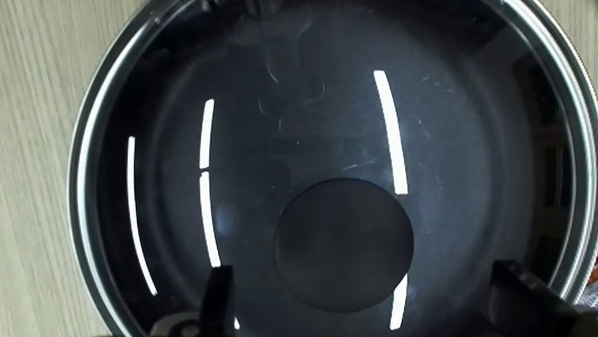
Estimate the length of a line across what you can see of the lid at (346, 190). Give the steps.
True size ≈ 27.4 cm
Edge pixels: (72, 190), (575, 190)
Size in the image = 575 - 72 = 503 px
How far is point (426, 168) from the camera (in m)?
0.301
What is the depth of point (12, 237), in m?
0.324
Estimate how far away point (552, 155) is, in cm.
26.6
